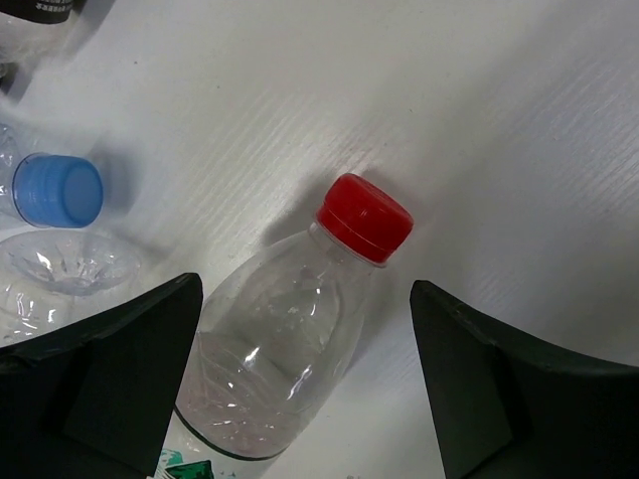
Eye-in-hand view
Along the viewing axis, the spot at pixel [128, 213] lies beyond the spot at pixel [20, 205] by 35 mm.
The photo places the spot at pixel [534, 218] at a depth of 158 mm.
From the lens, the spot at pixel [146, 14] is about 179 mm away.
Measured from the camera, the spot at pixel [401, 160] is 166 mm away.
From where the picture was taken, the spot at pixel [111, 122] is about 192 mm away.
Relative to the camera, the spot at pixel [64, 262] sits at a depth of 213 mm.
